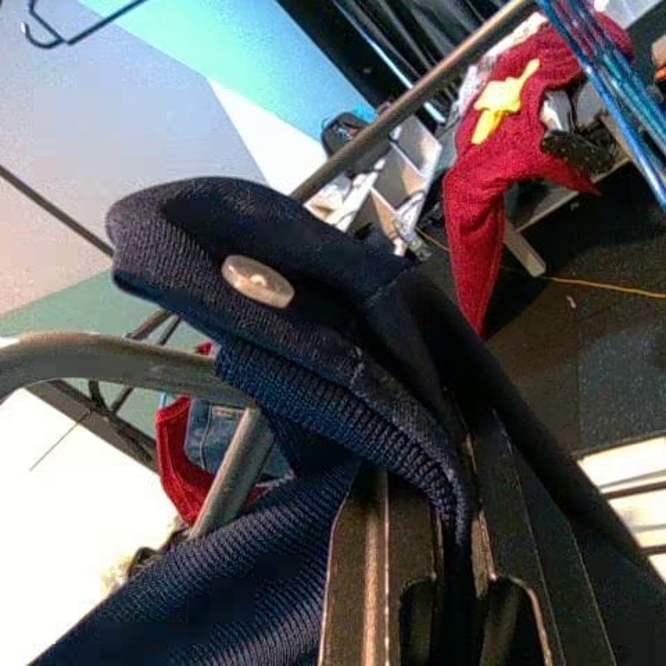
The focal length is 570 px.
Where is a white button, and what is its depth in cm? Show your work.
Pixel: (257, 280)
Edges: (224, 265), (292, 299)
Span in pixels = √((292 - 224)² + (299 - 265)²) = 76 px
Physical span ≈ 1.1 cm
Depth = focal length × physical span / span in pixels = 570 × 1.1 / 76 = 8.2 cm
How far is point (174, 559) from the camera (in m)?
0.096
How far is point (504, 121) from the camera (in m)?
1.531
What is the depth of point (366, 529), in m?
0.069
